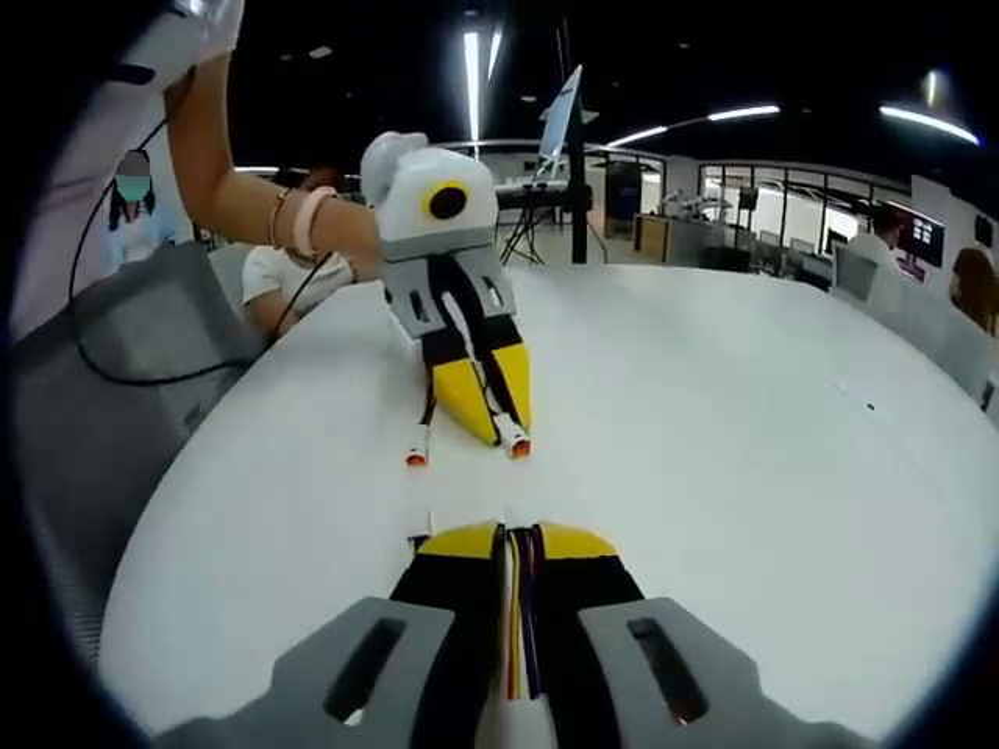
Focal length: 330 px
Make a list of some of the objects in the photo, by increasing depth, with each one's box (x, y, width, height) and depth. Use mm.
pink wristband: [293, 187, 44, 72]; 207 mm
computer monitor: [738, 186, 21, 26]; 3117 mm
wooden cabinet: [634, 214, 37, 48]; 4369 mm

